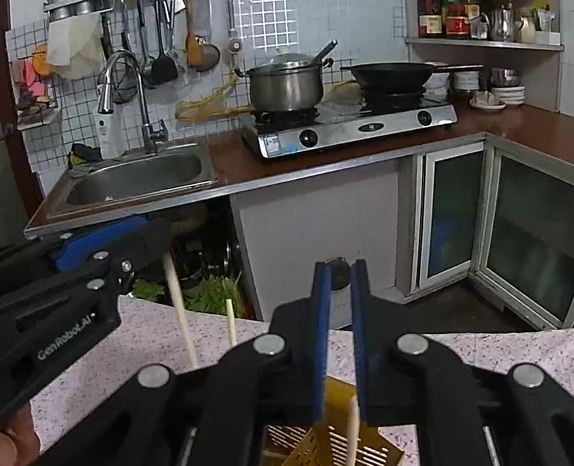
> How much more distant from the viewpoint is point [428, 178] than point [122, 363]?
72 centimeters
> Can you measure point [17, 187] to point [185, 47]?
97 centimeters
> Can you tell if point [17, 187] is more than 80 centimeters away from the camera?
yes
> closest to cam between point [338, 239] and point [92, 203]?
point [92, 203]
